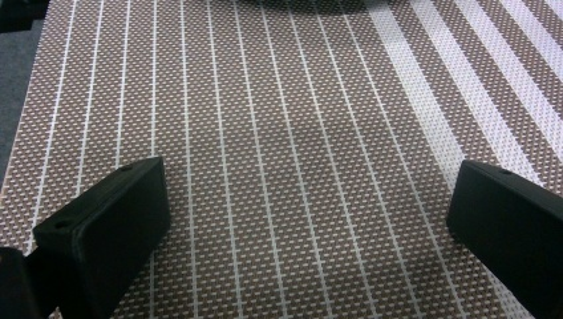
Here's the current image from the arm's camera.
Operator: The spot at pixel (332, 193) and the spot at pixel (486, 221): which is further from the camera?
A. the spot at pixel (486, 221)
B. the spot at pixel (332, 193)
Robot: B. the spot at pixel (332, 193)
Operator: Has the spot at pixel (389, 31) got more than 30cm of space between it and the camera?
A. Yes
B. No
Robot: B. No
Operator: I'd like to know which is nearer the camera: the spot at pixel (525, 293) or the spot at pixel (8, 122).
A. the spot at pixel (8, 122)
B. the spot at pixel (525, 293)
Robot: B. the spot at pixel (525, 293)
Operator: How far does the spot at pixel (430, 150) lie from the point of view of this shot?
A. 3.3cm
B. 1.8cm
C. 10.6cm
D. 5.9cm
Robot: C. 10.6cm
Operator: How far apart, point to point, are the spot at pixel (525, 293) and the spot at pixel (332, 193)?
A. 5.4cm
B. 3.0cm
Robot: A. 5.4cm
